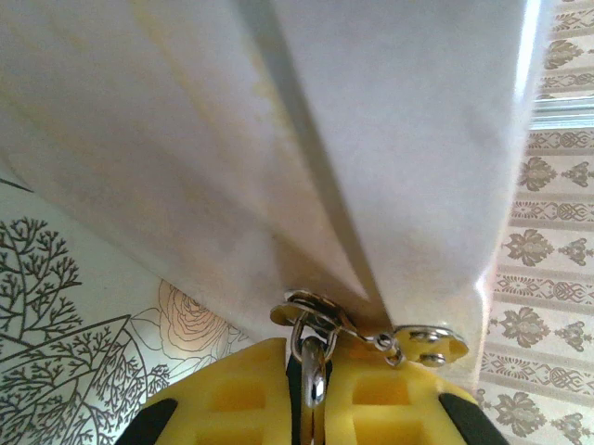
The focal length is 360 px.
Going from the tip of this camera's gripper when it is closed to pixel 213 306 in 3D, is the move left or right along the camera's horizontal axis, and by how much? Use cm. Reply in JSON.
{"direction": "left", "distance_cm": 3.0}

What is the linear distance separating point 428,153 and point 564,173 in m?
0.772

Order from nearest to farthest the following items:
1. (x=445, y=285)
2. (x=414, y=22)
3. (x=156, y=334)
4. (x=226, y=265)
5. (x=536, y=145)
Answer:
(x=414, y=22) → (x=445, y=285) → (x=226, y=265) → (x=156, y=334) → (x=536, y=145)

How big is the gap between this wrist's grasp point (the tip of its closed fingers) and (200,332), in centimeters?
4.7

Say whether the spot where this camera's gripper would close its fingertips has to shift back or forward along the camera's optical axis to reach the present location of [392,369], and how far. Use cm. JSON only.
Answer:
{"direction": "back", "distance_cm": 2.1}

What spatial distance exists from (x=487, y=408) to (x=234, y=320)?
659 mm

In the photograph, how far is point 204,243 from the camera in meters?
0.079

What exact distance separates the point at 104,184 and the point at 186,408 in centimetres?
4.4

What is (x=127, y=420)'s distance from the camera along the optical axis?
0.099 m

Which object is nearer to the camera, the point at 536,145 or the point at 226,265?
the point at 226,265

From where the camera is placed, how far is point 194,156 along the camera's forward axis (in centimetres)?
5.7

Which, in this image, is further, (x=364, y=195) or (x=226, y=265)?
(x=226, y=265)

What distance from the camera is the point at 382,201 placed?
4.9 cm

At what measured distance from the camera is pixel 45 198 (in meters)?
0.077

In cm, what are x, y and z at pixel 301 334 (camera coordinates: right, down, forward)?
(0.0, 2.3, 7.5)

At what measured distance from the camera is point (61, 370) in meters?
0.082

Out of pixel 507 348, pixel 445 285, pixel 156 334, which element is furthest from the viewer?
pixel 507 348

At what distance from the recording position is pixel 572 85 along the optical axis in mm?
618

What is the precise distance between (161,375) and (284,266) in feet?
0.214

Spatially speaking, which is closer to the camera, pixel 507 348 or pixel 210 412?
pixel 210 412

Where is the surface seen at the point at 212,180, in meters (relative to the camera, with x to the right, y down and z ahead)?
(-0.015, -0.007, 0.060)

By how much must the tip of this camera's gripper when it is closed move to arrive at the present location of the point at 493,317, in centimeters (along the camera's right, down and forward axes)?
(34.4, 13.5, 55.0)

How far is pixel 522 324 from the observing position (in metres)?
0.622

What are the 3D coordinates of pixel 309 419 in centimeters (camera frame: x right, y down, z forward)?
(0.2, 3.5, 6.3)

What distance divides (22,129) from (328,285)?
0.202ft

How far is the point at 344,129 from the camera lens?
4.4 centimetres

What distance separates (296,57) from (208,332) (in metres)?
0.109
